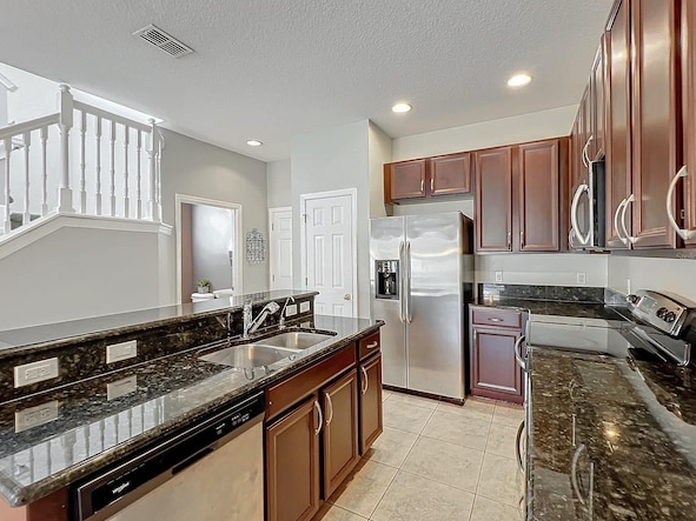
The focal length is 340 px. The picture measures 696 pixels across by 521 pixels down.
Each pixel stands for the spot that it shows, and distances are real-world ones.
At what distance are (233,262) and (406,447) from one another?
350cm

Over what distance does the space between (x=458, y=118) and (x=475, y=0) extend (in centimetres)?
178

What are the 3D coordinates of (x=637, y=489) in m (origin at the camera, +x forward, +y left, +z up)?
(0.74, -0.61, -0.49)

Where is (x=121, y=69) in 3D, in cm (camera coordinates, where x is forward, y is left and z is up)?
(272, 182, 154)

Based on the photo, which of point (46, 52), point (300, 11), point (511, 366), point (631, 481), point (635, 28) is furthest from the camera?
point (511, 366)

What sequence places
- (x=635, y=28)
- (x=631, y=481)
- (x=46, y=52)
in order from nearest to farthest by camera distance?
(x=631, y=481) → (x=635, y=28) → (x=46, y=52)

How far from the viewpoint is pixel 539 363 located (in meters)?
1.68

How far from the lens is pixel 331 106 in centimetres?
345

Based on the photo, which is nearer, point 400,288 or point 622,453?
point 622,453

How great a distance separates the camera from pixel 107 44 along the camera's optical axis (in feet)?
7.83

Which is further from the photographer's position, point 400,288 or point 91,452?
point 400,288

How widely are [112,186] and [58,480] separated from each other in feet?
10.1

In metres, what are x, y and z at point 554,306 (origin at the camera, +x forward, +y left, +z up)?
(3.26, -1.94, -0.43)

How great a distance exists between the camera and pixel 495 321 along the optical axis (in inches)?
131

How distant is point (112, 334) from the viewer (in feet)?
4.79

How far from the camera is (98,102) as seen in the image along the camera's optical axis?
4249 millimetres

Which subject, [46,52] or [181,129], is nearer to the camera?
[46,52]

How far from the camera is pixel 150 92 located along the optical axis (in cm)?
311

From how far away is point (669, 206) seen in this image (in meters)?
0.86

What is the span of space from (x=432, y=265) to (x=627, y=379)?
6.61 feet

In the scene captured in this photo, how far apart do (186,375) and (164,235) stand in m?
3.01

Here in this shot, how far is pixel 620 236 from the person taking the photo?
4.34ft

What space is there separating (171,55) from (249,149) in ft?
7.86
